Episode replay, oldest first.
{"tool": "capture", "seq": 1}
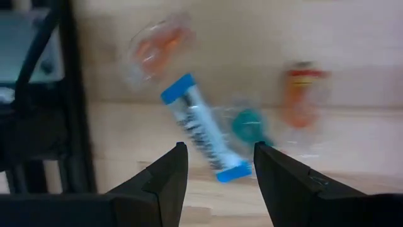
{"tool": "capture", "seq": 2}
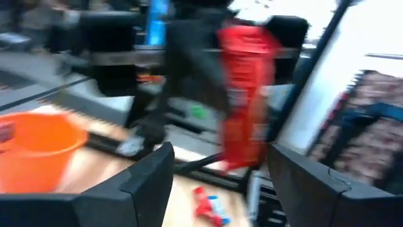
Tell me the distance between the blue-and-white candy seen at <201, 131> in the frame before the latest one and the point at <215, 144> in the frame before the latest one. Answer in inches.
About 0.6 inches apart.

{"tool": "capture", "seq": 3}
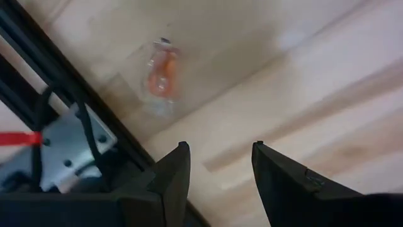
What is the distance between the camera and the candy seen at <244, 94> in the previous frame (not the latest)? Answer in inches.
I'd estimate 4.1 inches.

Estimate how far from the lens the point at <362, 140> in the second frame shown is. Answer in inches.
Roughly 90.2 inches.

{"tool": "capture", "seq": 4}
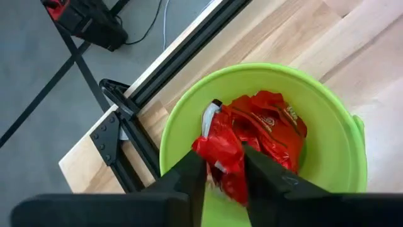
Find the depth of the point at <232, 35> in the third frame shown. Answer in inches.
About 6.8 inches.

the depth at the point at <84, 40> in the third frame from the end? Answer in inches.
I'd say 5.5 inches.

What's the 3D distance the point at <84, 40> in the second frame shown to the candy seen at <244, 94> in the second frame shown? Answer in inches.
About 4.6 inches.

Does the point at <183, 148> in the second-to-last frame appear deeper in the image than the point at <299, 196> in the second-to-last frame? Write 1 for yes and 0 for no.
1

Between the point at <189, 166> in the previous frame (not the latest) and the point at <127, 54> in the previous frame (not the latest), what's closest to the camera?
The point at <189, 166> in the previous frame (not the latest) is nearer the lens.

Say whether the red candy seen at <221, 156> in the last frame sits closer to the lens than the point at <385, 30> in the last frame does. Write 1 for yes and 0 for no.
1

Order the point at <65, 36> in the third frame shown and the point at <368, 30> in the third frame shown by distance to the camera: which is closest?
The closer one is the point at <368, 30> in the third frame shown.

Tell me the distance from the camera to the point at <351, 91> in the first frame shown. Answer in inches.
The depth is 6.1 inches.

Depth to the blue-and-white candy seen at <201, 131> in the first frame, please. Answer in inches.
About 6.3 inches from the camera.

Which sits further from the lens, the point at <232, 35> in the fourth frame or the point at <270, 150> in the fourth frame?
My answer is the point at <232, 35> in the fourth frame.

